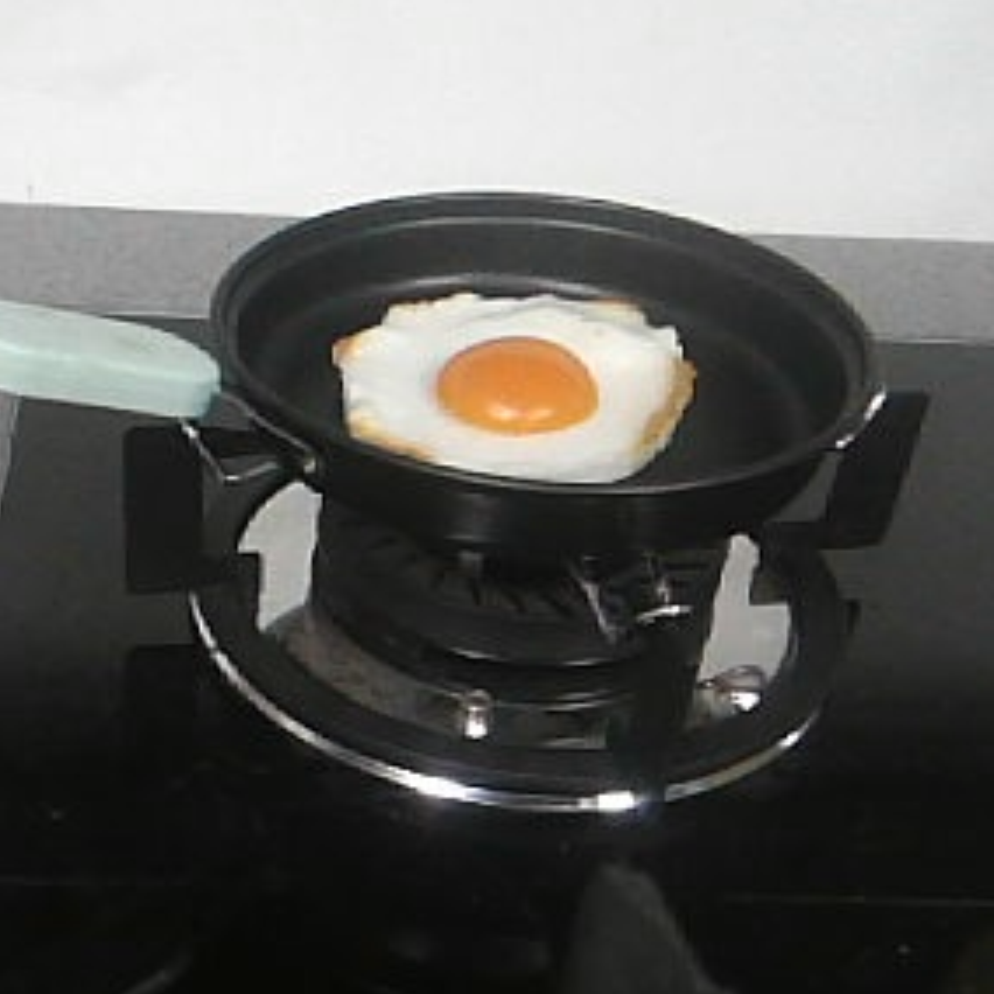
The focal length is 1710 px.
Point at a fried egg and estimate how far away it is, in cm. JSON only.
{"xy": [516, 386], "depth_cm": 42.7}
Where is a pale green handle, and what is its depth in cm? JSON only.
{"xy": [33, 351], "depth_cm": 35.6}
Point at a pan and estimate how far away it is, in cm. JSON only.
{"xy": [775, 341], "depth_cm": 45.3}
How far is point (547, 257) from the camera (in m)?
0.493
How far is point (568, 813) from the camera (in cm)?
41.5
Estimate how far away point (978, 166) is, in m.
0.695
